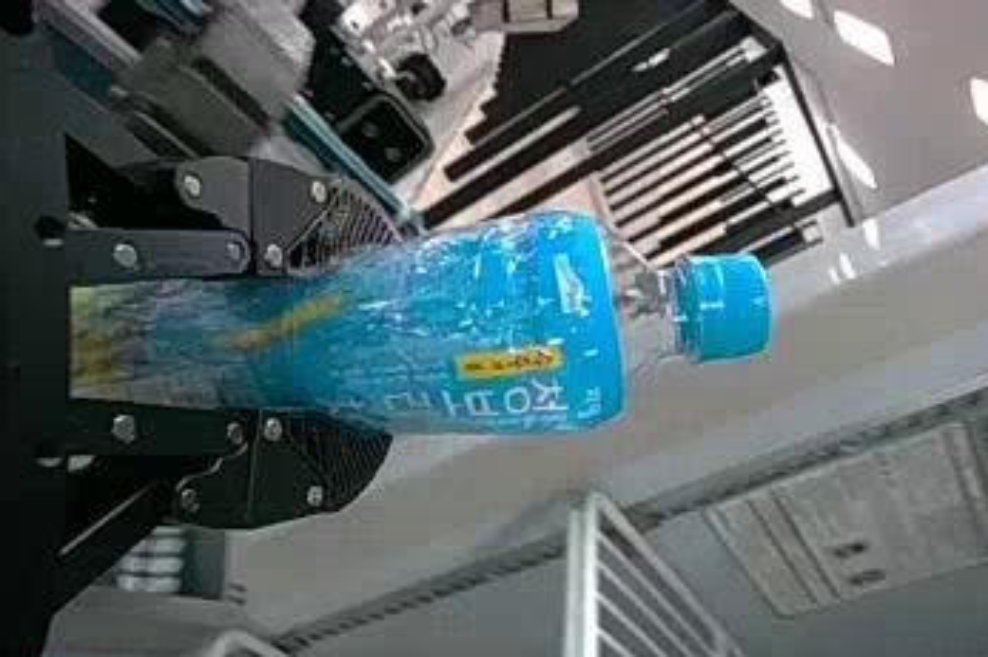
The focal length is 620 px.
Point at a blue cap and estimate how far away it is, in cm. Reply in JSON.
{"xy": [721, 280], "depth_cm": 12.0}
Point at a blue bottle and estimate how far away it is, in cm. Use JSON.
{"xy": [474, 331], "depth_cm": 11.3}
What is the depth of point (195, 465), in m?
0.115
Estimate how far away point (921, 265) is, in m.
0.255
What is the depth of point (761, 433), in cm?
31.2
